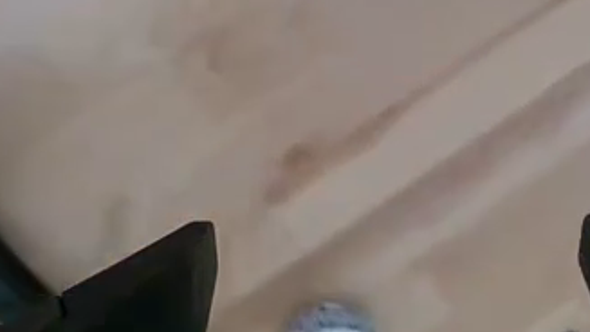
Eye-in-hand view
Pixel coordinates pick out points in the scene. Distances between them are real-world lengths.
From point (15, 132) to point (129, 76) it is 6.6cm.
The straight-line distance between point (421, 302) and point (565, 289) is 10.5cm.
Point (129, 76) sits 31.6cm from the camera.
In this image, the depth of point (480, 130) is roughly 35.0cm.
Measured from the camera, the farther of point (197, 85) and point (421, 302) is point (421, 302).
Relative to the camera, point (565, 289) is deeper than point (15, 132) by 7.4cm.
